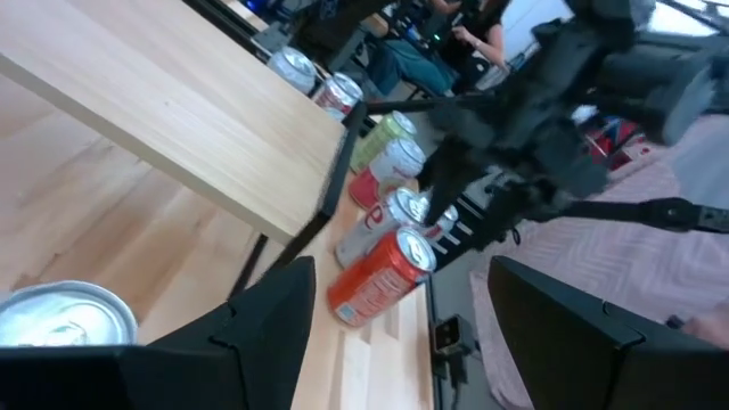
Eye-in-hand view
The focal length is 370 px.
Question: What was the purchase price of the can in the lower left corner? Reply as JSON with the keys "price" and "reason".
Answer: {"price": null, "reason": "The photo can't show what the can cost."}

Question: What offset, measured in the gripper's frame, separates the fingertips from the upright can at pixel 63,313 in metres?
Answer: 0.138 m to the left, 0.039 m down, 0.032 m forward

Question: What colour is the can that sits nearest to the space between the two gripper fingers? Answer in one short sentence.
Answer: It is orange-red.

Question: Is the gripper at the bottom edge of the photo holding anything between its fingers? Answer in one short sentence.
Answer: No, its fingers are open and don't appear to be holding anything.

